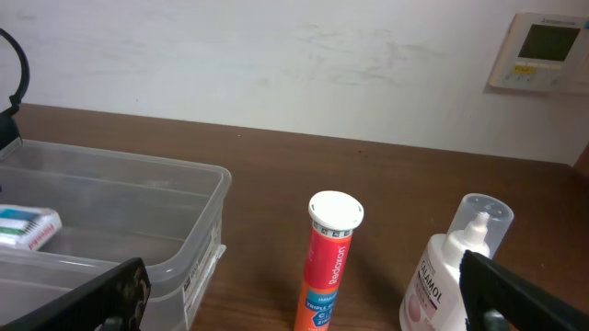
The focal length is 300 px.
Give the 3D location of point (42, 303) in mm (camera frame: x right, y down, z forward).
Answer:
(-172, 96, 204)

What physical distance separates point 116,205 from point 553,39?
0.700 metres

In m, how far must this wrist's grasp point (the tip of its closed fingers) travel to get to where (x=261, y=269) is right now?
0.230

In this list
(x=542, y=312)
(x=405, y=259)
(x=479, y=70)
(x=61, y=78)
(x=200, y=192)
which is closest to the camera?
(x=542, y=312)

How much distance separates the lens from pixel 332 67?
56.2 centimetres

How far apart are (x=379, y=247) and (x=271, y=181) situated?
0.186 meters

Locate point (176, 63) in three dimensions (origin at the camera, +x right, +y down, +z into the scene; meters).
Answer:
(-0.226, -0.196, 0.580)

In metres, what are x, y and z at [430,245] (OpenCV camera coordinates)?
(0.107, 0.062, 0.230)

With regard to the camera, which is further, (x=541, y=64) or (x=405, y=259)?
(x=541, y=64)

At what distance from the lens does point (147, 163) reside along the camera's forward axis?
0.943ft

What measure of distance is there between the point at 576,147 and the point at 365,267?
588 millimetres

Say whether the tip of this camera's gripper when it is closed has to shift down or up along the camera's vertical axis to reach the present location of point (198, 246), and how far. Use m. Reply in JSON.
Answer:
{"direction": "down", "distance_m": 0.023}

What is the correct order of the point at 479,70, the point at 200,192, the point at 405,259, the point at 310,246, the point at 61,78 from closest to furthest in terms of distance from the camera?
1. the point at 310,246
2. the point at 200,192
3. the point at 405,259
4. the point at 479,70
5. the point at 61,78

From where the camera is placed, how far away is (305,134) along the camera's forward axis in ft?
2.056

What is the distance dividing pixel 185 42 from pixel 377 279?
51.8 cm

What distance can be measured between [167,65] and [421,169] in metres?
0.524

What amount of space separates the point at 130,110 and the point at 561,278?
76.0 cm

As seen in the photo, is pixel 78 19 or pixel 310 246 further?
pixel 78 19

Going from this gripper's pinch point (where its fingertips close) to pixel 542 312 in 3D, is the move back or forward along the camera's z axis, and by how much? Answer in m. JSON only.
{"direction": "back", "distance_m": 0.035}

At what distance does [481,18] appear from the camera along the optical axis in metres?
0.501

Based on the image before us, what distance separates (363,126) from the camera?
2.012 feet

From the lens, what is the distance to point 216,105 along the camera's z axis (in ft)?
2.019

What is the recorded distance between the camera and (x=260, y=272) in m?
0.307

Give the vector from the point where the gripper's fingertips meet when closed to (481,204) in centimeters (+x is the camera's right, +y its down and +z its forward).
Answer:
(12.5, -0.8, 10.0)

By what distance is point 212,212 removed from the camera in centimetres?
23.8

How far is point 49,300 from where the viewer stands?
0.201 metres
